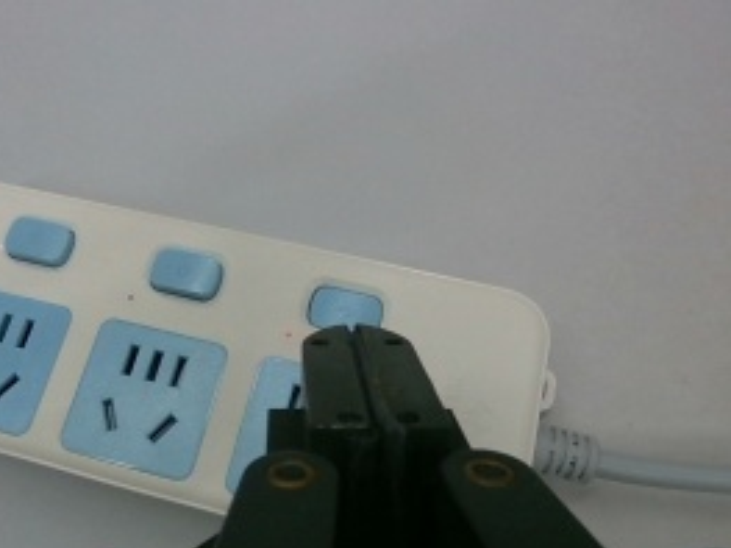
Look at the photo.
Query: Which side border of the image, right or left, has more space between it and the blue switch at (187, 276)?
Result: right
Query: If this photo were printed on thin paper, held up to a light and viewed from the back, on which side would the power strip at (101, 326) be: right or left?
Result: right
